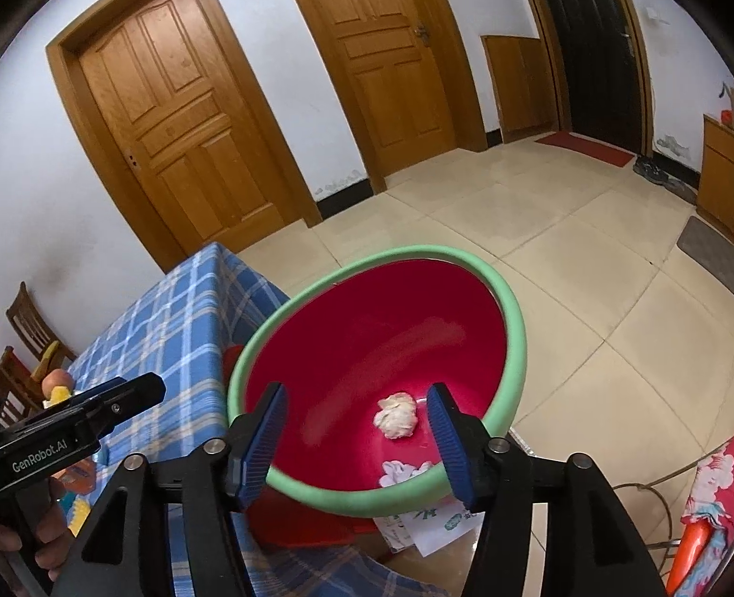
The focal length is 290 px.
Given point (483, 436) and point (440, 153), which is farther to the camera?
point (440, 153)

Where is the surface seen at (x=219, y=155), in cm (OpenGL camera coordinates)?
(-84.4, 83.7, -141.4)

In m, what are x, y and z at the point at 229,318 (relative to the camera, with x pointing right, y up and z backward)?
(-0.211, -0.030, -0.420)

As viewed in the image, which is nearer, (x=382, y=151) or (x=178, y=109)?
(x=178, y=109)

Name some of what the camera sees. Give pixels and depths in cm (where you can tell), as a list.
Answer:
- blue plaid cloth (175,310): 33.5 cm
- yellowish crumpled paper wad (396,415): 35.2 cm
- basin (386,348): 36.7 cm
- white crumpled cloth (405,469)

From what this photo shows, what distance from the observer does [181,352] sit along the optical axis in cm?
26.2

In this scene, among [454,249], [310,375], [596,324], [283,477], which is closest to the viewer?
[283,477]

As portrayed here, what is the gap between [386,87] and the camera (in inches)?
60.93

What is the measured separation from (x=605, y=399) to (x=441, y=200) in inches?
47.91

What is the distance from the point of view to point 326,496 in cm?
14.3

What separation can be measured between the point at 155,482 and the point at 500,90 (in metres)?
2.420

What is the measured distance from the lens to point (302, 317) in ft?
1.022

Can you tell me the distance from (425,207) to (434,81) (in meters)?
1.097

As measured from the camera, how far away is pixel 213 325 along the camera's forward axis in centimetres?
28.4

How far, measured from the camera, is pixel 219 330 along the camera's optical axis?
287mm

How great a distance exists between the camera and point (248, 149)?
1.465 metres

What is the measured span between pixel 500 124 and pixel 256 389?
2.330m

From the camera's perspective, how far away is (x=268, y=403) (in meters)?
0.097
